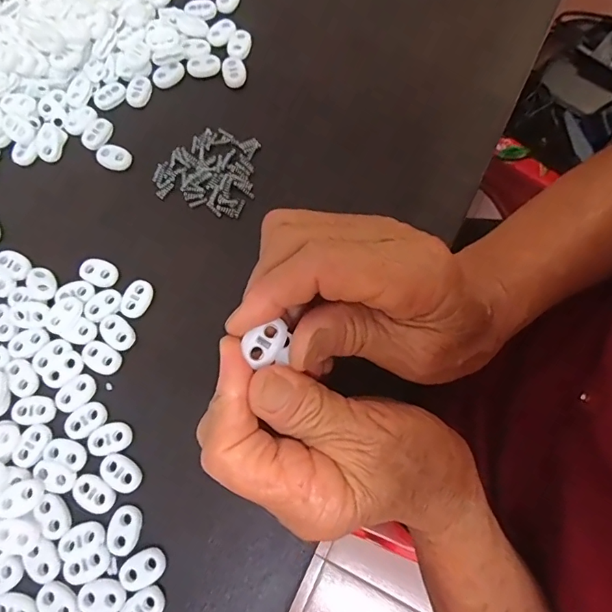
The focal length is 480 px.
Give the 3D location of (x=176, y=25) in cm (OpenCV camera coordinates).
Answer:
(-8.9, -19.3, 32.3)

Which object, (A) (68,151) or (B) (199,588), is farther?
(A) (68,151)

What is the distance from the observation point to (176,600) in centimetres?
22.9

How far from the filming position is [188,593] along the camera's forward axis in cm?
23.0

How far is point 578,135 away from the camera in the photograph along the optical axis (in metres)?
0.613

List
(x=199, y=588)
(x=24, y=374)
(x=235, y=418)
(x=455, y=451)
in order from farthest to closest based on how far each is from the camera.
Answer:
(x=24, y=374)
(x=199, y=588)
(x=455, y=451)
(x=235, y=418)

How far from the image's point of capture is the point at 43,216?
0.291 m

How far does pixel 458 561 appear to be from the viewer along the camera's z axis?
0.212m

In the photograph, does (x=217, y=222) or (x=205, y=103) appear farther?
(x=205, y=103)

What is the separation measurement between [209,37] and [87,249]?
0.169 m

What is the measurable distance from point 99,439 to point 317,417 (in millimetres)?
132

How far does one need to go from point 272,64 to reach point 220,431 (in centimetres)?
26.1

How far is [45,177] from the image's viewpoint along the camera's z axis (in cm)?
29.9

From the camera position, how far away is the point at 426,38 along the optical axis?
350 mm

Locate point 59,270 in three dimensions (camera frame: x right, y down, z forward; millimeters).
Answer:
(-146, -21, 277)

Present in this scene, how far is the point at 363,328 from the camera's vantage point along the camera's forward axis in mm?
190

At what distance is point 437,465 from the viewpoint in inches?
7.46

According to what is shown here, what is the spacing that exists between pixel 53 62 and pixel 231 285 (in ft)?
0.617

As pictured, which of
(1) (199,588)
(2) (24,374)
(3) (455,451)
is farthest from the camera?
(2) (24,374)

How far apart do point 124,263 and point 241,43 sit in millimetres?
172

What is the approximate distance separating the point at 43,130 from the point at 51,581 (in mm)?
260

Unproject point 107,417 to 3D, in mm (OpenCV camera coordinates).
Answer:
(-106, 60, 252)

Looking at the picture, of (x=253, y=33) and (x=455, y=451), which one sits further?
(x=253, y=33)
